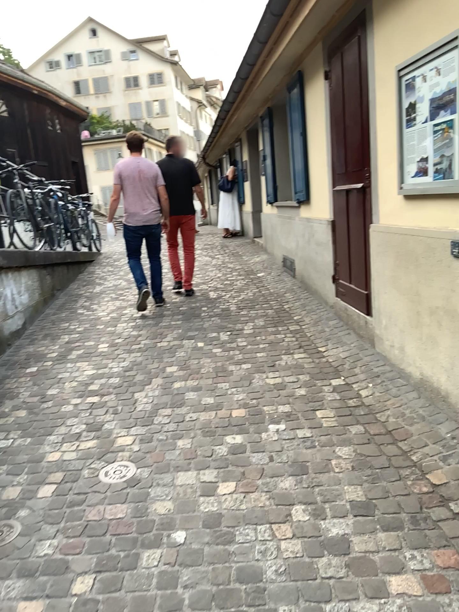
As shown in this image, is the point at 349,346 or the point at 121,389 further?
the point at 349,346

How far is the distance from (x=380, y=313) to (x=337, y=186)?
3.86 ft

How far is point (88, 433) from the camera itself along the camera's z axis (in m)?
3.01

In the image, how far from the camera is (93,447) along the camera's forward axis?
2.85 m

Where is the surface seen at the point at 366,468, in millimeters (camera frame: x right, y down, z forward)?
(652, 791, 2455)

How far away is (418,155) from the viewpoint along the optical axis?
2756 mm

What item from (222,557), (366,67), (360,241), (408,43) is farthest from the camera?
(360,241)

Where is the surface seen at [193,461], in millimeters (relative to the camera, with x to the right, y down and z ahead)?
(-189, 810, 2627)

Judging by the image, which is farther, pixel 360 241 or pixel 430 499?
pixel 360 241

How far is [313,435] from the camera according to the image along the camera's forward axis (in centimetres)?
279

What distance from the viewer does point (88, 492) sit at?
2.44 m

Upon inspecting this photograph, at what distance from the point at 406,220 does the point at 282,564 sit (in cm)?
200

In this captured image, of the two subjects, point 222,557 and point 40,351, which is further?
point 40,351

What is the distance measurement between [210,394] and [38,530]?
1.43 m

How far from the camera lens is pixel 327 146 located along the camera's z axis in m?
4.56

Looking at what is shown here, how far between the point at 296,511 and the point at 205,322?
9.41 feet

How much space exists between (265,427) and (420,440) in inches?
32.7

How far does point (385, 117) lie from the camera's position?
3.17 m

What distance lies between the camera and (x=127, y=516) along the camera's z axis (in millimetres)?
2248

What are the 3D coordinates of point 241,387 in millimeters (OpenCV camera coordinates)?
(75, 566, 3475)

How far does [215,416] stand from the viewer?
3.10m

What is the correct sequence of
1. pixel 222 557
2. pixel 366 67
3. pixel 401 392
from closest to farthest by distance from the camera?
1. pixel 222 557
2. pixel 401 392
3. pixel 366 67

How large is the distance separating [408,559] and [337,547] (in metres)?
0.26
